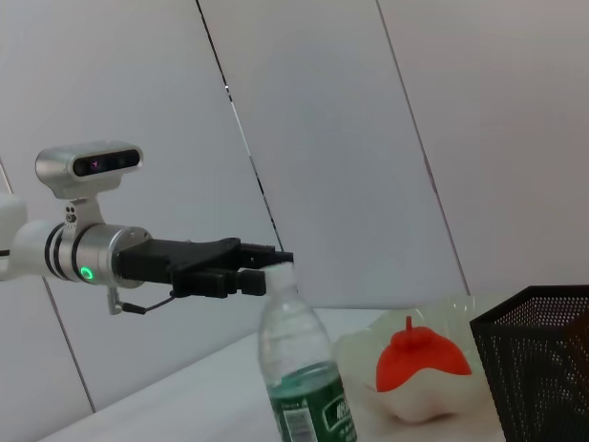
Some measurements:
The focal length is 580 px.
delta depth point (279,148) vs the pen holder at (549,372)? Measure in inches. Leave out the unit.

25.9

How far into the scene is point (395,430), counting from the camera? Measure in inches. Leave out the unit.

20.3

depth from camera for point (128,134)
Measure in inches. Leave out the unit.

38.0

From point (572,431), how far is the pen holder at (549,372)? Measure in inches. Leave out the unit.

1.5

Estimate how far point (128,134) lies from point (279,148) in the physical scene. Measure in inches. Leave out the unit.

9.9

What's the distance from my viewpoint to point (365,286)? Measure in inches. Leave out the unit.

37.2

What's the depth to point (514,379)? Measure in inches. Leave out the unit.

14.8

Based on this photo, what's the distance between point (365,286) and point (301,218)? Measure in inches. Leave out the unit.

6.8

